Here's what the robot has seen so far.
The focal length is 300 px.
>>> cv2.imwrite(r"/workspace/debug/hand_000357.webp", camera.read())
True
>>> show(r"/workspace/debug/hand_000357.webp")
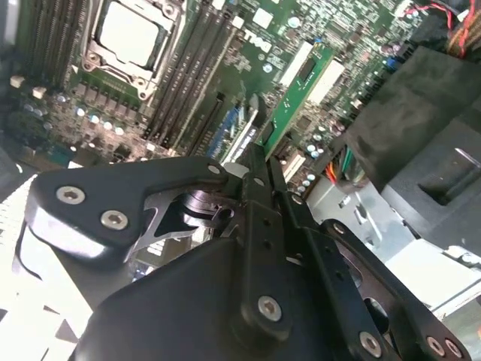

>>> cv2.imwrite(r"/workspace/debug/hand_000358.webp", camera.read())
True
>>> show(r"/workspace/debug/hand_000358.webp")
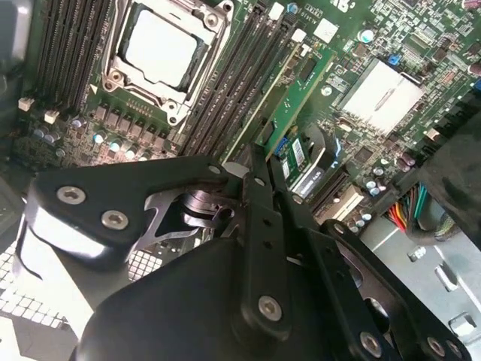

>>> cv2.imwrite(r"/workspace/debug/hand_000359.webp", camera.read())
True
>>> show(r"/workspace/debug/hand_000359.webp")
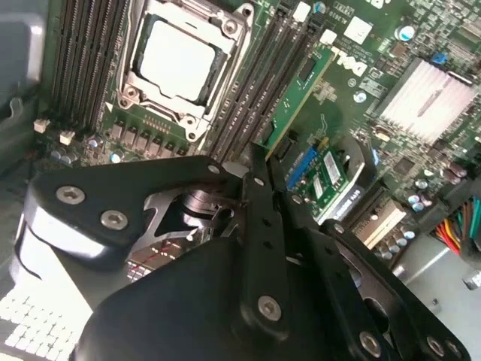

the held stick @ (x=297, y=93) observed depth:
0.16 meters.
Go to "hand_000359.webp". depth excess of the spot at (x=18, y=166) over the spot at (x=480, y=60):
0.06 meters.
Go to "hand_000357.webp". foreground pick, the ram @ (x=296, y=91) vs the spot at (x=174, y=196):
The spot at (x=174, y=196).
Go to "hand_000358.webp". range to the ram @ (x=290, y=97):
0.17 meters.
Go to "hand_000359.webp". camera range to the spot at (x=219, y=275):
0.08 meters.
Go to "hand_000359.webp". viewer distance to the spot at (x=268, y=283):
0.07 meters.
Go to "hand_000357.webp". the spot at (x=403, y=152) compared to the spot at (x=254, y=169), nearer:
The spot at (x=254, y=169).
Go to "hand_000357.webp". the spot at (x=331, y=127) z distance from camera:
0.31 meters.
